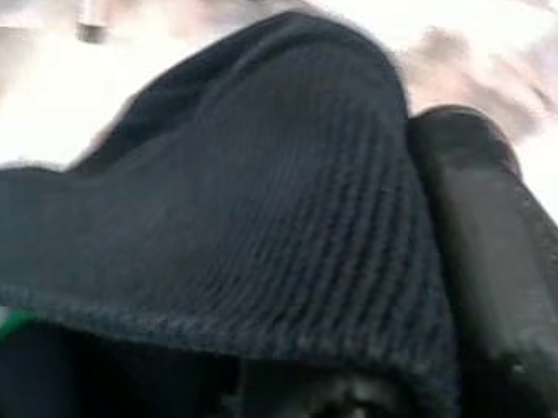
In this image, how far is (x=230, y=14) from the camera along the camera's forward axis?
52.08 inches

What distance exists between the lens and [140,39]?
1.267 meters

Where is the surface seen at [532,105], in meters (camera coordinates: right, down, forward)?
(0.478, -0.196, 1.235)

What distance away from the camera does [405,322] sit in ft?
0.249

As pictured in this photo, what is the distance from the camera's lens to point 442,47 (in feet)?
4.279

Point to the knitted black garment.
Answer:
(250, 207)

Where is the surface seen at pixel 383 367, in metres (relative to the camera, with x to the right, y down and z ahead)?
(0.011, 0.017, 0.074)

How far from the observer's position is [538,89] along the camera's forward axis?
125.9cm

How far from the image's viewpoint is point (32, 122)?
3.746 feet

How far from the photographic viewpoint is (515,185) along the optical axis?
0.072 m

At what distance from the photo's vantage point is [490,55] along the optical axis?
4.268 feet
